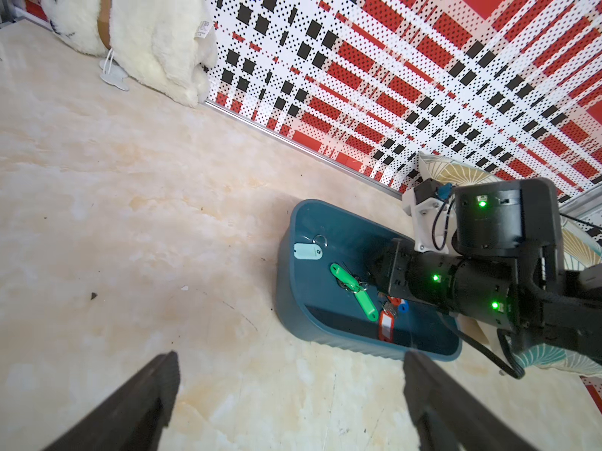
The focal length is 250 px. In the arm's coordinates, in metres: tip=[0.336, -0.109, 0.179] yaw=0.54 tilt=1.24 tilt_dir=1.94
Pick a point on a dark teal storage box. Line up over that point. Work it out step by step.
Dark teal storage box: pixel (336, 315)
Going straight down, the gripper lands at: (195, 420)
Offset right in the image ≈ 0.152 m
Offset up in the image ≈ 0.110 m
Image right, in the arm's axes = (cos(yaw), sin(yaw)) = (cos(0.54), sin(0.54)) = (0.858, 0.514)
Image up, in the arm's axes = (-sin(yaw), cos(yaw)) = (-0.514, 0.858)
Move = offset right * image right + offset up * image up = 0.152 * (0.858, 0.514) + 0.110 * (-0.514, 0.858) = (0.074, 0.173) m
Target = tip + move = (0.336, -0.109) + (0.074, 0.173) = (0.410, 0.064) m
Length of the move = sqrt(0.074^2 + 0.173^2) = 0.188 m
Lined up before the move (within 0.02 m)? 0.188 >= 0.02, so no
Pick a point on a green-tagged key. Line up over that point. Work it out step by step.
Green-tagged key: pixel (341, 274)
Going straight down, the gripper lands at: (195, 420)
Offset right in the image ≈ 0.162 m
Offset up in the image ≈ 0.164 m
Image right, in the arm's axes = (cos(yaw), sin(yaw)) = (cos(0.54), sin(0.54)) = (0.858, 0.514)
Image up, in the arm's axes = (-sin(yaw), cos(yaw)) = (-0.514, 0.858)
Move = offset right * image right + offset up * image up = 0.162 * (0.858, 0.514) + 0.164 * (-0.514, 0.858) = (0.055, 0.224) m
Target = tip + move = (0.336, -0.109) + (0.055, 0.224) = (0.391, 0.115) m
Length of the move = sqrt(0.055^2 + 0.224^2) = 0.231 m
Lined up before the move (within 0.02 m)? 0.231 >= 0.02, so no
